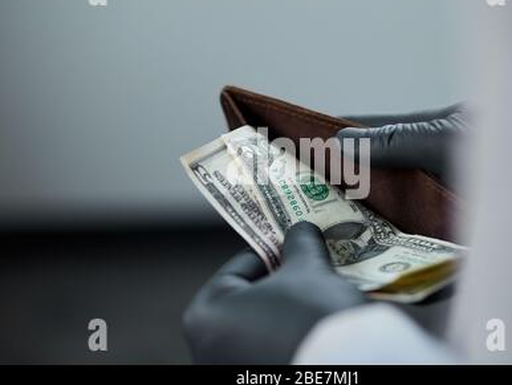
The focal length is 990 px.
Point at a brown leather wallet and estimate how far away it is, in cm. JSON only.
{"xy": [387, 185], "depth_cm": 52.4}
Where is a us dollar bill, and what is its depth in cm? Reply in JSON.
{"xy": [307, 195], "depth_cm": 52.6}
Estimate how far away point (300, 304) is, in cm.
41.5
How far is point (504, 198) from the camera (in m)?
0.355
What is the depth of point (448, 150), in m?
0.525
